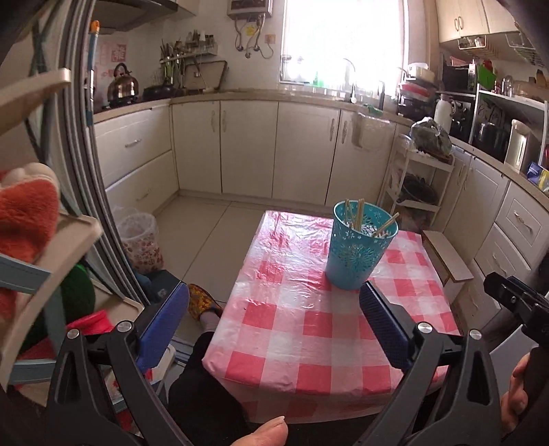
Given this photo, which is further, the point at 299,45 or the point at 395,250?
the point at 299,45

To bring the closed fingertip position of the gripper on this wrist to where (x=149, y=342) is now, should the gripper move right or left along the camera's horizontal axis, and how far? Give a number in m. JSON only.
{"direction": "left", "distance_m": 0.050}

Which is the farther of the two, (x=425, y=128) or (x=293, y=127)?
(x=293, y=127)

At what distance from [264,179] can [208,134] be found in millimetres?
495

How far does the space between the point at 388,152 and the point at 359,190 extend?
1.095ft

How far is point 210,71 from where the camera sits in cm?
139.4

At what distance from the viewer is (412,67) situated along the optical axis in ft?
3.373

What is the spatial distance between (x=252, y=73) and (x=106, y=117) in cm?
123.4

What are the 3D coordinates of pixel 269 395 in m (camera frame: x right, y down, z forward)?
(-0.005, 0.272, 0.250)

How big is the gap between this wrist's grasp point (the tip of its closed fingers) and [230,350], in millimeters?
249

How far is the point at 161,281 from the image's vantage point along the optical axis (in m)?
0.885

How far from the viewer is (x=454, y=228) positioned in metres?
0.889

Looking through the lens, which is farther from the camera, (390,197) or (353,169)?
(353,169)

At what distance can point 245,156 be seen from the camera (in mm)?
1336

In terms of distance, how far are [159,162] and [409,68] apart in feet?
6.682

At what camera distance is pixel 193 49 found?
123.0 centimetres

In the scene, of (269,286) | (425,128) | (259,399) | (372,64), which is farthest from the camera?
(372,64)

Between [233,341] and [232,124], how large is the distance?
4.080 ft

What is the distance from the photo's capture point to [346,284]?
0.415 metres

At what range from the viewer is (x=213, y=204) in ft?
4.987

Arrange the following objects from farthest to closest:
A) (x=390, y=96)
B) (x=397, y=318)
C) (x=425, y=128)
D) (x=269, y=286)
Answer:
(x=390, y=96) > (x=425, y=128) > (x=269, y=286) > (x=397, y=318)

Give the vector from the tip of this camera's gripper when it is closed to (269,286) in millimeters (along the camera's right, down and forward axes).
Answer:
(-6, 98, 294)

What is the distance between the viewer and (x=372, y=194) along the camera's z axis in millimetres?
1330

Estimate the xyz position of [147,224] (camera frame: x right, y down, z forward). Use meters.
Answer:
(-0.603, 0.011, 0.885)

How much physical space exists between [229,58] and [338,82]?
0.949 m

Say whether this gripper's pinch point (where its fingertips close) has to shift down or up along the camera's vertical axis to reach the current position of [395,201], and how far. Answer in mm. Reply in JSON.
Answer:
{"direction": "up", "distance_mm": 154}

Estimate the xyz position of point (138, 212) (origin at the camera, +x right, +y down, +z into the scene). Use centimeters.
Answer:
(-69.4, -5.2, 93.2)
